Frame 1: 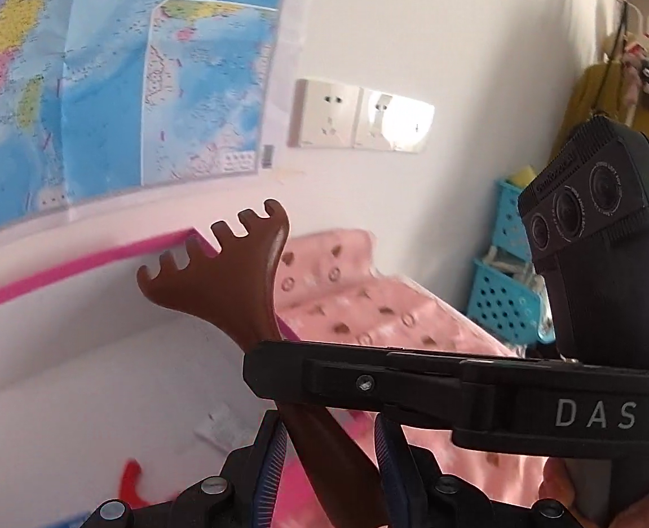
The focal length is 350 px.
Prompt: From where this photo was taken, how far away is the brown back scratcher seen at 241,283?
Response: The estimated depth of the brown back scratcher seen at 241,283 from the camera is 0.127 metres.

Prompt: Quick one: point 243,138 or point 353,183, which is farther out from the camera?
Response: Between point 353,183 and point 243,138, the object deeper in the scene is point 353,183.

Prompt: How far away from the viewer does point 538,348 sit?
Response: Point 538,348 sits 0.783 metres from the camera.

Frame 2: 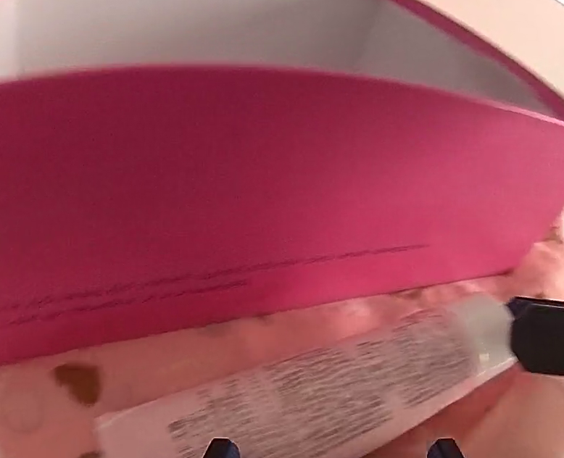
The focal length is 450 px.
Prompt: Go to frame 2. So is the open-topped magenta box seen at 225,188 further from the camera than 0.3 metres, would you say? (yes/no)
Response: No.

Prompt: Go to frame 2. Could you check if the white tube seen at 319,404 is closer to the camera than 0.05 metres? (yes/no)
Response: No.

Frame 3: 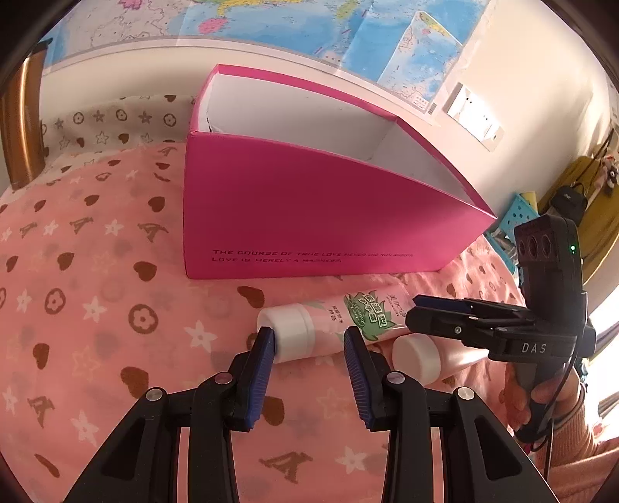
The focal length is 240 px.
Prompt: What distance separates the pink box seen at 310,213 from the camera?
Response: The camera's distance to the pink box seen at 310,213 comes out to 0.130 metres.

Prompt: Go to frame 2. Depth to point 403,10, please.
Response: The distance between the lens and point 403,10 is 0.324 metres.

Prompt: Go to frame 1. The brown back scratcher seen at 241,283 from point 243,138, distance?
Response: The distance separating the brown back scratcher seen at 241,283 and point 243,138 is roughly 0.272 metres.

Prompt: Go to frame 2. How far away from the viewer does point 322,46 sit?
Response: The distance between the lens and point 322,46 is 0.363 metres.

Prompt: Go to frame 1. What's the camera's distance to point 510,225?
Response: The camera sees point 510,225 at a depth of 0.762 metres.

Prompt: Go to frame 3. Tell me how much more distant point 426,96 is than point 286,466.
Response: Relative to point 286,466, point 426,96 is further back by 0.223 metres.

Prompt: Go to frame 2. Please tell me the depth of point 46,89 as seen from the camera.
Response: The z-distance from the camera to point 46,89 is 0.090 metres.

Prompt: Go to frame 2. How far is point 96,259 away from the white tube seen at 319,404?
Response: Taking depth into account, point 96,259 and the white tube seen at 319,404 are 0.082 metres apart.

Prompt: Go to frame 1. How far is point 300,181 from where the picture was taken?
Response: Point 300,181 has a depth from the camera of 0.425 metres.

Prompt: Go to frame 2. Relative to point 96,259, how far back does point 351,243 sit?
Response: Taking point 96,259 as the reference, point 351,243 is farther away by 0.043 metres.

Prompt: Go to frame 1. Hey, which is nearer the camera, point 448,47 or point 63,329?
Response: Comparing point 448,47 and point 63,329, the smaller distance from the camera belongs to point 63,329.

